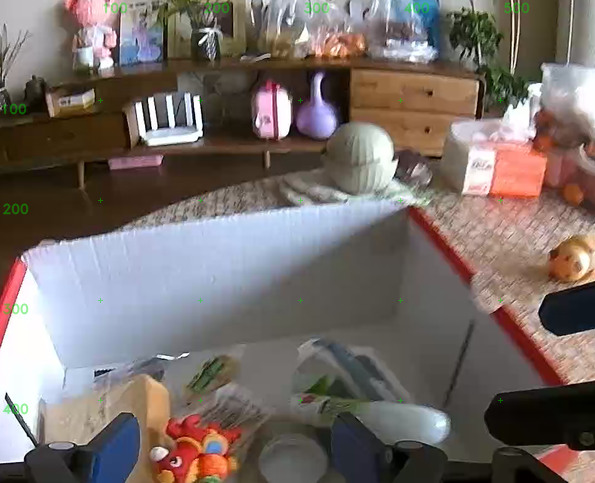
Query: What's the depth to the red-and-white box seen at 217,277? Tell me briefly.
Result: The depth is 1.0 feet.
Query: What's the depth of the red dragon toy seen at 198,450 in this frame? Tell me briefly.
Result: Around 0.7 feet.
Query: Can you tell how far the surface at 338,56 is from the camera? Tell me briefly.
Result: 5.5 feet.
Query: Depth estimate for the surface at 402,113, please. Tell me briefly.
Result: 5.4 feet, roughly.
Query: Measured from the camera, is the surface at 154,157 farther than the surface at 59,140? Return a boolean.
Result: true
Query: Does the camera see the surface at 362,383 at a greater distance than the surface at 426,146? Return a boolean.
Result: false
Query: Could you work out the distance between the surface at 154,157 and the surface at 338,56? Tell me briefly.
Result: Roughly 2.9 feet.
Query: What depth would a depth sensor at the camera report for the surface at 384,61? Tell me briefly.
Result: It's roughly 5.4 feet from the lens.
